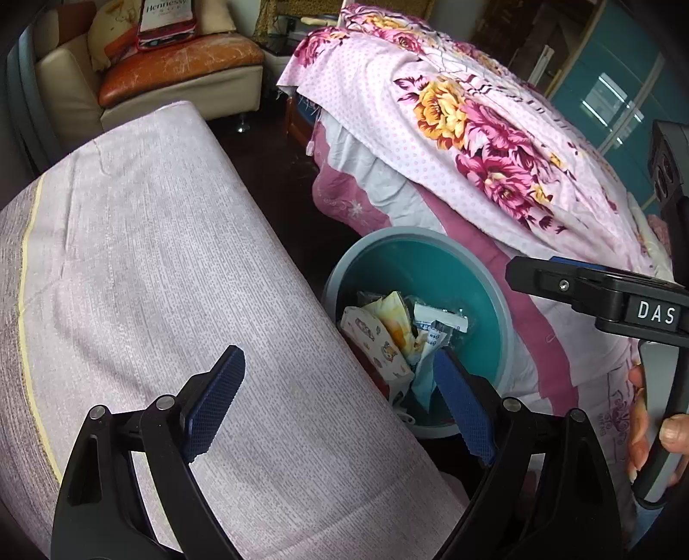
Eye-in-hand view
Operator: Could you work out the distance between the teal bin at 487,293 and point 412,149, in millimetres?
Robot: approximately 234 mm
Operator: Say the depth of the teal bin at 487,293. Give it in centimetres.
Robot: approximately 30.4 cm
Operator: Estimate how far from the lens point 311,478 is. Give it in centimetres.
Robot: approximately 12.3 cm
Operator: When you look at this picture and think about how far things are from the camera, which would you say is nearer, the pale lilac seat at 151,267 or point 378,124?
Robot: the pale lilac seat at 151,267
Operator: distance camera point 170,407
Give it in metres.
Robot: approximately 0.065 m
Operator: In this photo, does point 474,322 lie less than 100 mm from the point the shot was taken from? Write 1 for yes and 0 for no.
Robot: 0
